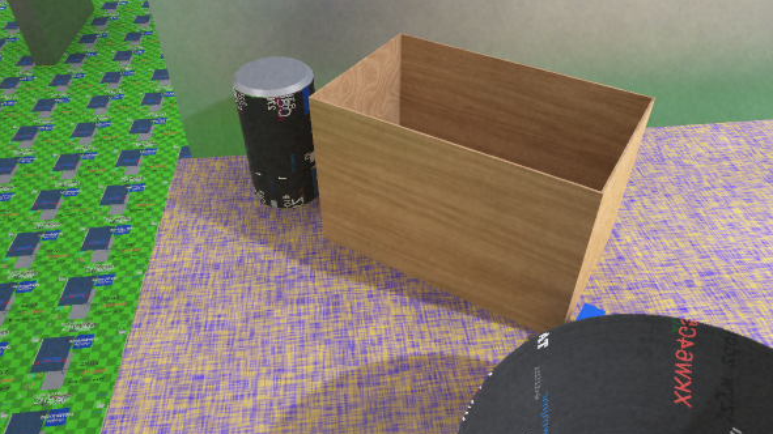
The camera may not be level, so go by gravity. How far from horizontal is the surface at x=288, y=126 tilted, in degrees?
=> 90
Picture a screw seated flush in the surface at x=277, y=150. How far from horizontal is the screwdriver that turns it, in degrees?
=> 0
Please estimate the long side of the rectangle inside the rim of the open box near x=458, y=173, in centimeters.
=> 20.8
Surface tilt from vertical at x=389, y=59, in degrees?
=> 0
